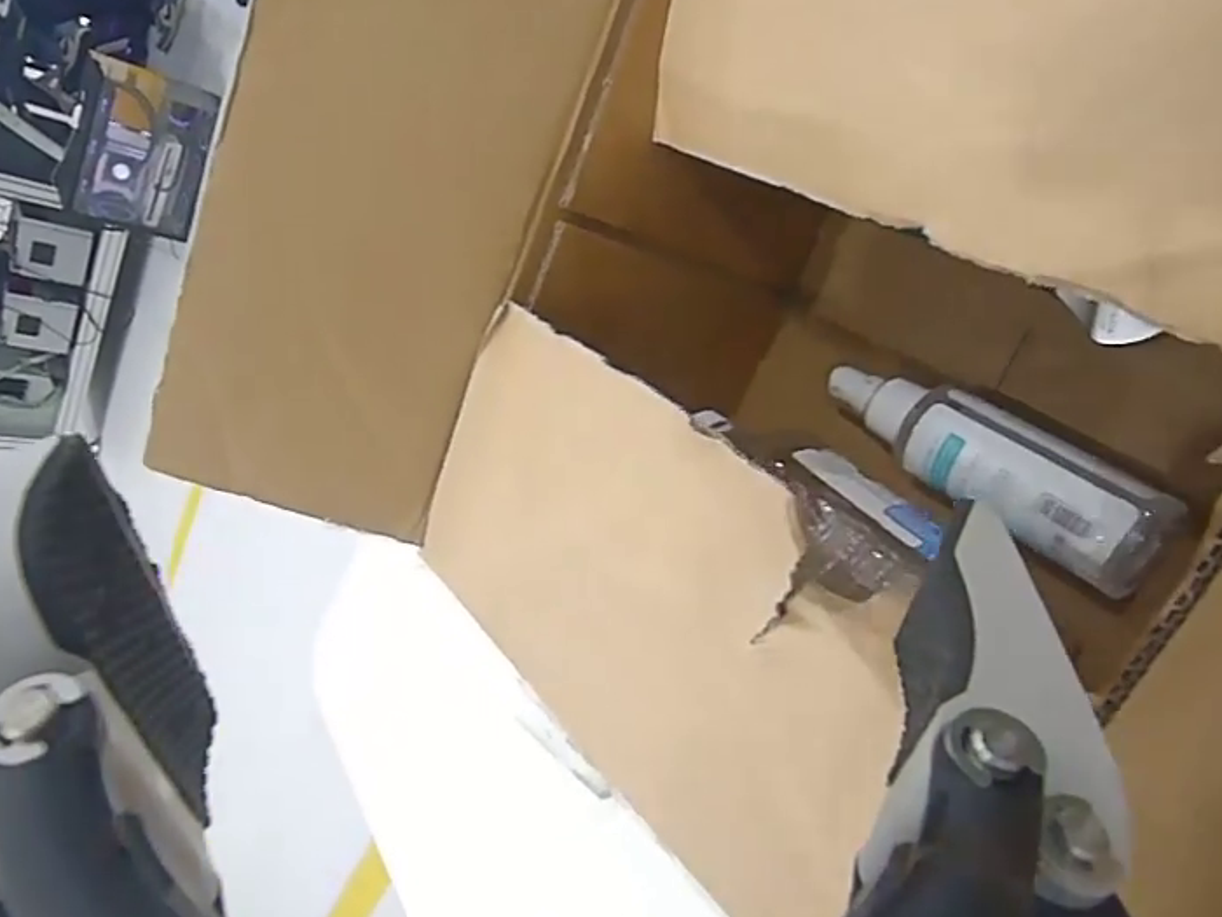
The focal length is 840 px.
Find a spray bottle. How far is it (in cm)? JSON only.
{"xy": [1070, 507], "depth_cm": 29.1}
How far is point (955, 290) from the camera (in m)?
0.356
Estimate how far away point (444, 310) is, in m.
0.343
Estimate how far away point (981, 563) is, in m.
0.105
